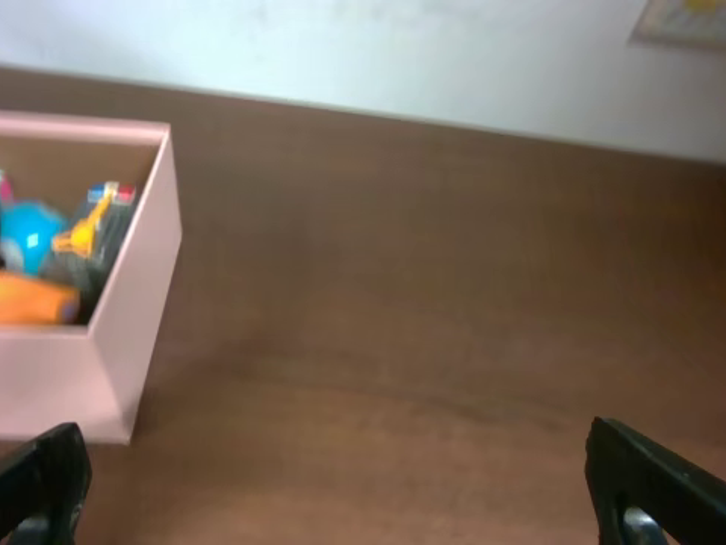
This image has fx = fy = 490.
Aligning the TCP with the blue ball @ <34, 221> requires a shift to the left.
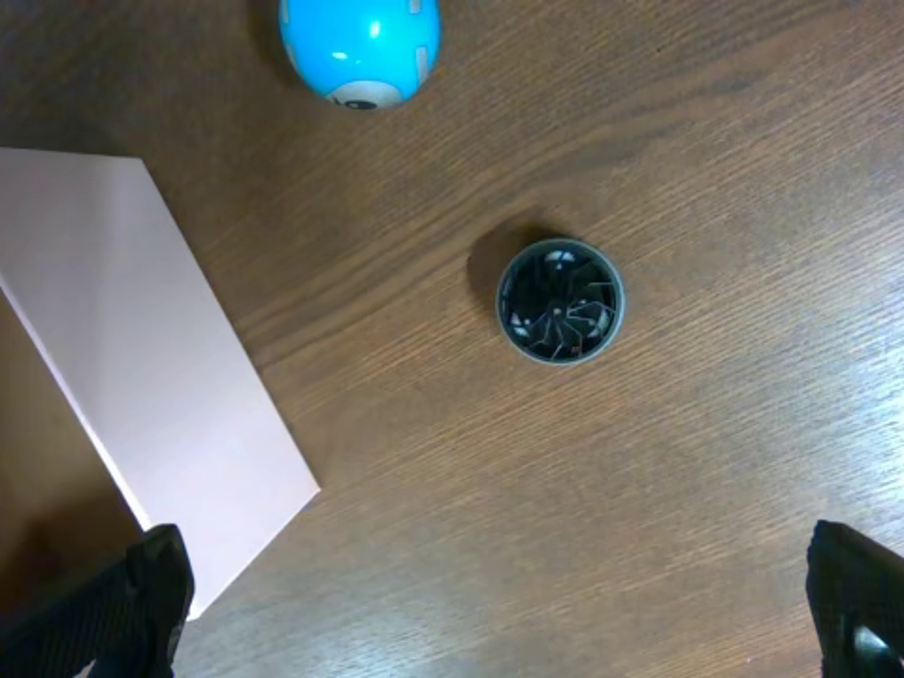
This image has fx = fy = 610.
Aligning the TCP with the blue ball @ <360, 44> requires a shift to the left.
